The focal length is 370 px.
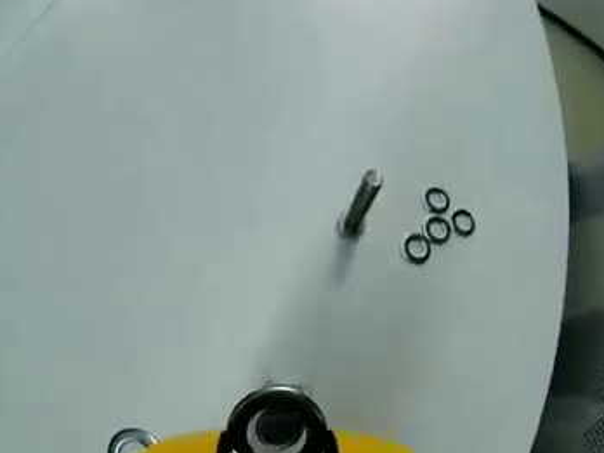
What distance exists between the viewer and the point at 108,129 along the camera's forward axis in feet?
0.778

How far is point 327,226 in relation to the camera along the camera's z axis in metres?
0.218

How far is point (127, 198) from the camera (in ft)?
0.713

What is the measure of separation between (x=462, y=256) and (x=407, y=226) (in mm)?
41

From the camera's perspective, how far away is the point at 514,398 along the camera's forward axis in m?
0.186

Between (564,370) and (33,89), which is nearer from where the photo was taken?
(564,370)

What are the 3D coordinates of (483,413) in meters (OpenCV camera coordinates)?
(0.113, 0.109, 0.182)

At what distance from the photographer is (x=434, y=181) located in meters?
0.235

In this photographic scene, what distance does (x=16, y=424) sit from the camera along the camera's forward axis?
0.157 meters

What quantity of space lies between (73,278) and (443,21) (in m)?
0.387

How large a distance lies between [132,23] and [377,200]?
278 mm

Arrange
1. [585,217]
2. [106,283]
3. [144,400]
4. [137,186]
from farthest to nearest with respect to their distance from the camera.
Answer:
1. [585,217]
2. [137,186]
3. [106,283]
4. [144,400]

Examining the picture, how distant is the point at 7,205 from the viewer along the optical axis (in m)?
0.211

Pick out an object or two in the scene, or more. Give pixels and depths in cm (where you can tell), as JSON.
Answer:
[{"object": "white table", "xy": [144, 160], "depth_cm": 22.8}, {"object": "stud", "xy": [361, 203], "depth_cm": 17.6}, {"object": "thick metal washer", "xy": [275, 431]}]

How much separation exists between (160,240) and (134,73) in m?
0.151

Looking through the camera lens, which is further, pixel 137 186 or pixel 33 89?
pixel 33 89

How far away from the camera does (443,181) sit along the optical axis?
236 mm

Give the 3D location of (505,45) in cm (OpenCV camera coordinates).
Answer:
(21.3, -19.3, 30.7)
